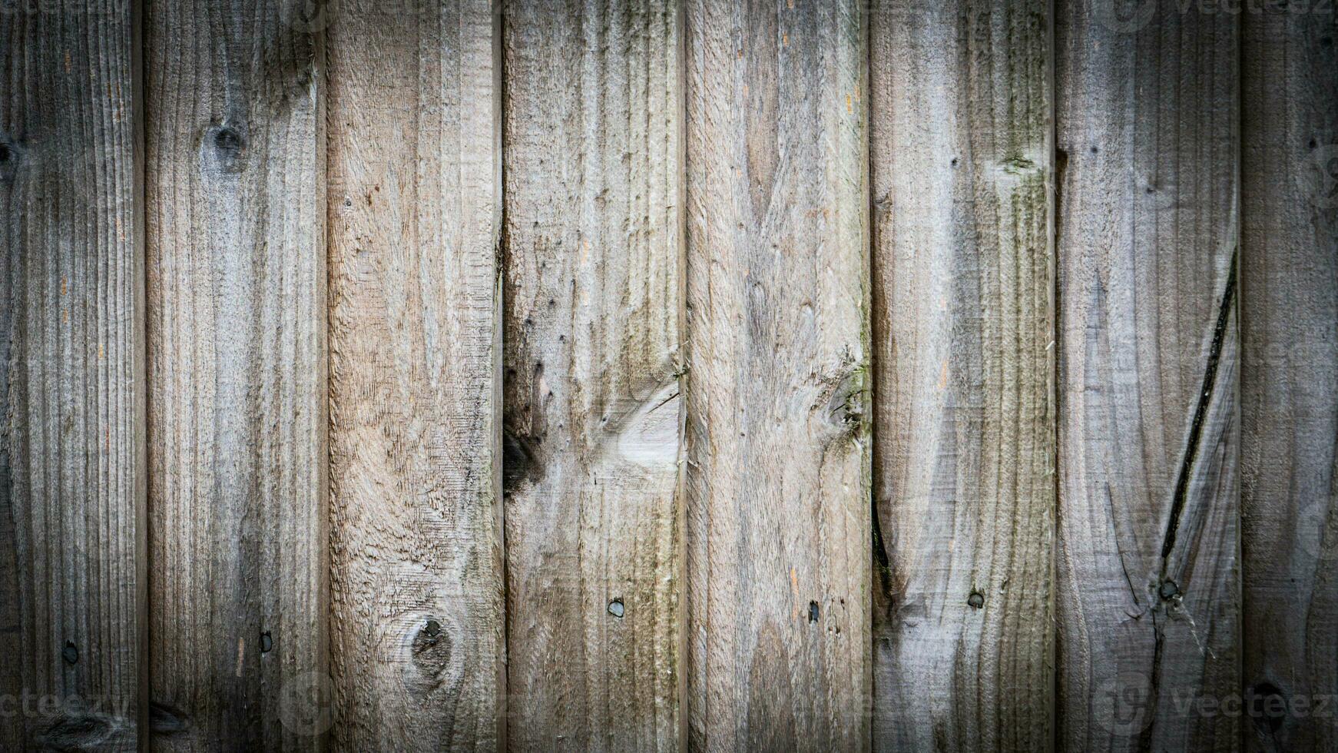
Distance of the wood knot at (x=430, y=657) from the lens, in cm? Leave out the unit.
49.1

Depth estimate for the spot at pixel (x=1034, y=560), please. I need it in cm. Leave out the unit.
48.8

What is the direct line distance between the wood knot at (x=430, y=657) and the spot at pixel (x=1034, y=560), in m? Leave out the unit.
0.338

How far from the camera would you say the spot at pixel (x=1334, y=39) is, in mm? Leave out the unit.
478

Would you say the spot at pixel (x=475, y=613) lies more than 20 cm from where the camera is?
yes

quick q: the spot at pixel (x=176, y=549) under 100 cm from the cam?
yes

